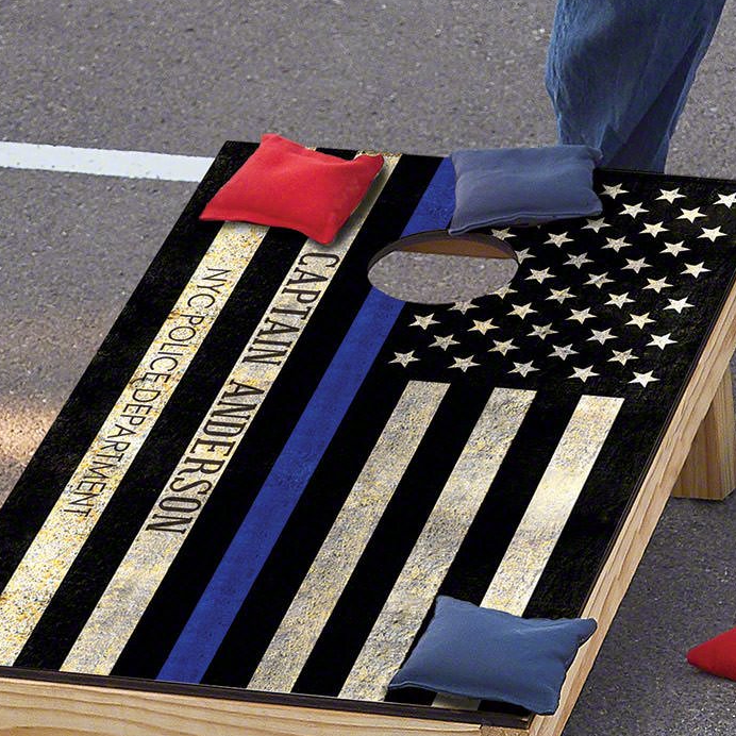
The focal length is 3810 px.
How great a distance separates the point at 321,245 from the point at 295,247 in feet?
0.11

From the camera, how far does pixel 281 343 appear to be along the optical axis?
4.48m

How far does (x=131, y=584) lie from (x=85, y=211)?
6.76 ft

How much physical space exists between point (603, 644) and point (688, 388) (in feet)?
0.98

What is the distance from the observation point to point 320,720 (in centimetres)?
374

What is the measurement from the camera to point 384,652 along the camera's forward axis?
12.4 ft

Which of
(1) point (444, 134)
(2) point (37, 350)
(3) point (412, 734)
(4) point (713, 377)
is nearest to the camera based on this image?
(3) point (412, 734)

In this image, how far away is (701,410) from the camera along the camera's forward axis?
4337 mm

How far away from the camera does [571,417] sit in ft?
13.8

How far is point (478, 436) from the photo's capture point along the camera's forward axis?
422cm

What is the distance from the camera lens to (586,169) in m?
4.78

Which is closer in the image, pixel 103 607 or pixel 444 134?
pixel 103 607

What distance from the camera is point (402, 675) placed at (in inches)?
144

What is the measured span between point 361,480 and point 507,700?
608 mm

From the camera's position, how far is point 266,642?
12.5ft

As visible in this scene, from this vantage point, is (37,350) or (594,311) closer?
(594,311)

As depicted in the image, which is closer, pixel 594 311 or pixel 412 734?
pixel 412 734

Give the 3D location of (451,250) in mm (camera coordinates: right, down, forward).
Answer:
(107, -151, 4893)

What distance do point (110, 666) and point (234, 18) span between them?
3.37 m

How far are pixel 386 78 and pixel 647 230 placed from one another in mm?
2024

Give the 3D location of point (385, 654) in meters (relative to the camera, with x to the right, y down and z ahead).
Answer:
(0.02, 0.28, 3.76)

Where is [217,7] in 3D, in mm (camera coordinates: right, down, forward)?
(-282, -675, 7128)

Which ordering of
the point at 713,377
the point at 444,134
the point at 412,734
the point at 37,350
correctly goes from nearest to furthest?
1. the point at 412,734
2. the point at 713,377
3. the point at 37,350
4. the point at 444,134
